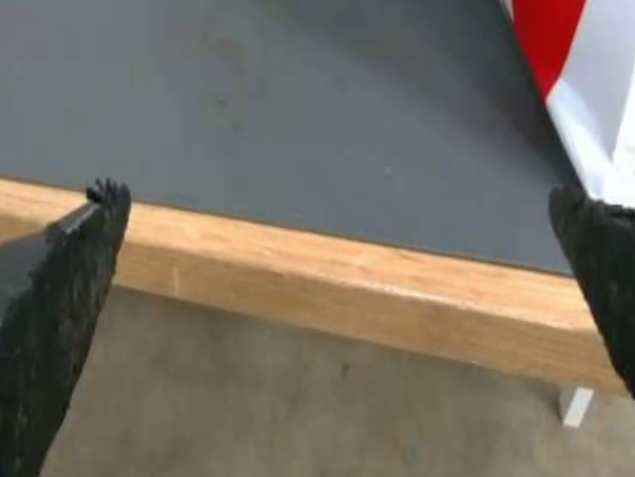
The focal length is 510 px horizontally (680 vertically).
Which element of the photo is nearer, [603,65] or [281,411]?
[603,65]

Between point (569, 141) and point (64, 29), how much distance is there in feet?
1.04

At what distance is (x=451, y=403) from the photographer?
1.12 metres

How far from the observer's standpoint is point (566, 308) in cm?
21.0

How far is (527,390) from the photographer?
1.15 m

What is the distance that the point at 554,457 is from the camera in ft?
3.48

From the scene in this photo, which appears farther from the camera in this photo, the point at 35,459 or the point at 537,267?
the point at 537,267

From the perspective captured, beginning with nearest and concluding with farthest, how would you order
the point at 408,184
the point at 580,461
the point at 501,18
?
the point at 408,184 < the point at 501,18 < the point at 580,461

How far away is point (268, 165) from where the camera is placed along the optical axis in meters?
0.26

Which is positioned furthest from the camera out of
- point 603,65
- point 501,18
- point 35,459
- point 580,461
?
point 580,461

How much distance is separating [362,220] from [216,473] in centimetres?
90.6

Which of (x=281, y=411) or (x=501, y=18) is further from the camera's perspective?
(x=281, y=411)

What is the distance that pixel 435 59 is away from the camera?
0.32 meters

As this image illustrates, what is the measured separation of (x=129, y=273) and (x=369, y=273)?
0.11 metres

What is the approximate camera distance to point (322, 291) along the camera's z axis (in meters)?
0.22

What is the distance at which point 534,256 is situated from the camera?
0.729 ft

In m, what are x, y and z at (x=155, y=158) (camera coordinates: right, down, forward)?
(-0.083, -0.031, 0.258)

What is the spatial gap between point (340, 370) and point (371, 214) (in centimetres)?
95.9

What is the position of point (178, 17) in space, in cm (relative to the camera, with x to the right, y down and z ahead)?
(-9.8, -11.8, 35.5)

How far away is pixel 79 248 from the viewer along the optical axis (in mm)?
103

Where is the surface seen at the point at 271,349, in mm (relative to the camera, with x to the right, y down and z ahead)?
(-106, 192, 1198)

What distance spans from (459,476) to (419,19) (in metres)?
0.85

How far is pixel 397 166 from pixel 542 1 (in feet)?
0.30
